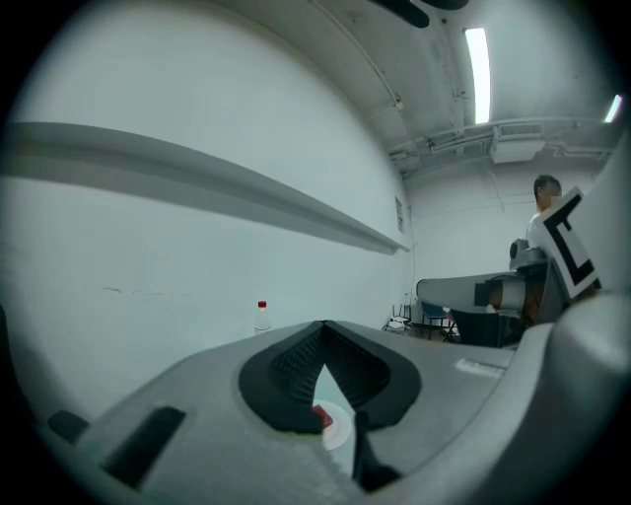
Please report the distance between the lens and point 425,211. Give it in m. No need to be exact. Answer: Depth: 2.48 m.
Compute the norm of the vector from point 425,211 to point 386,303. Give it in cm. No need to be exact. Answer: Straight line: 197 cm.
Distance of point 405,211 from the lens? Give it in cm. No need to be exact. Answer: Roughly 247 cm.
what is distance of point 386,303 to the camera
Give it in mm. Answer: 1881 mm or so.
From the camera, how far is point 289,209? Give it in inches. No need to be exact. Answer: The camera is 34 in from point 289,209.
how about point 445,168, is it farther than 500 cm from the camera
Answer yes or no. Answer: No.
